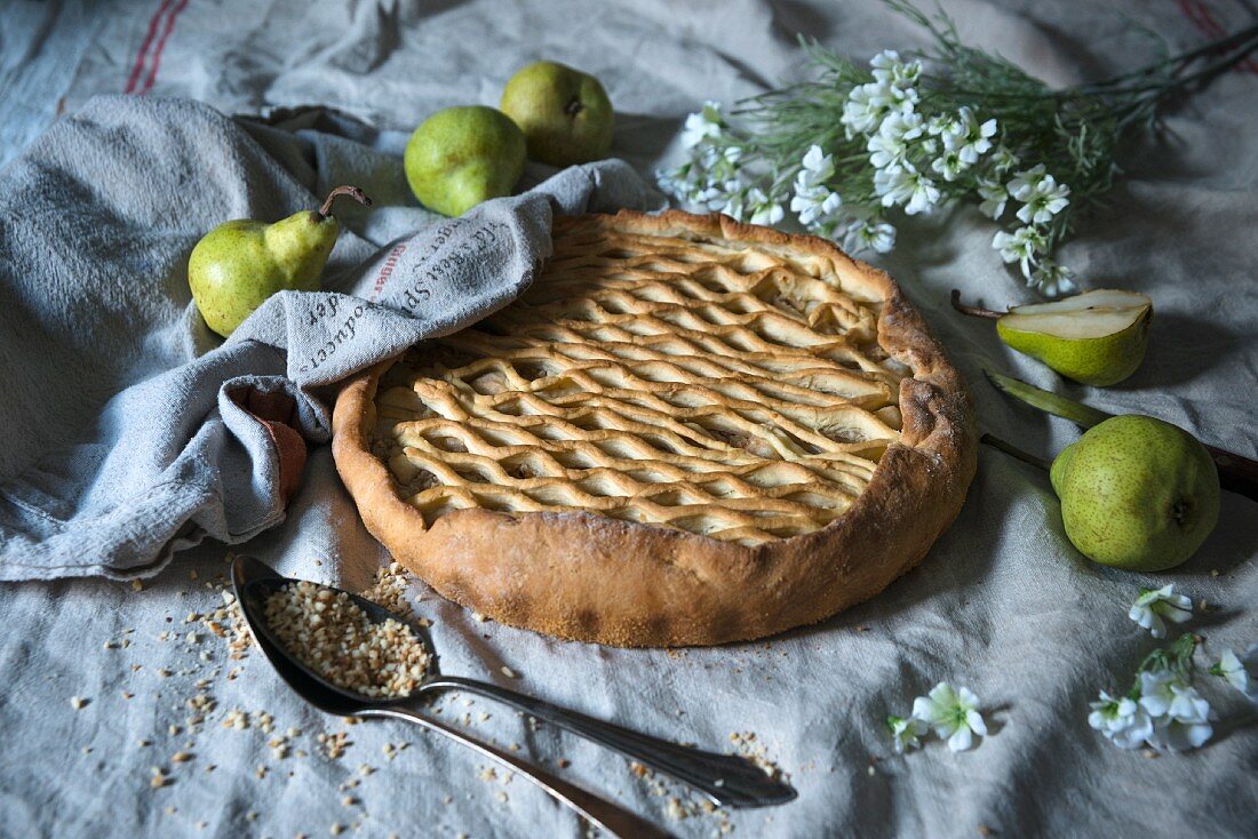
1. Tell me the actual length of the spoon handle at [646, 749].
about 133 millimetres
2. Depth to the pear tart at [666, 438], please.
about 647 millimetres
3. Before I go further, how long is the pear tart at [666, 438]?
about 259 millimetres
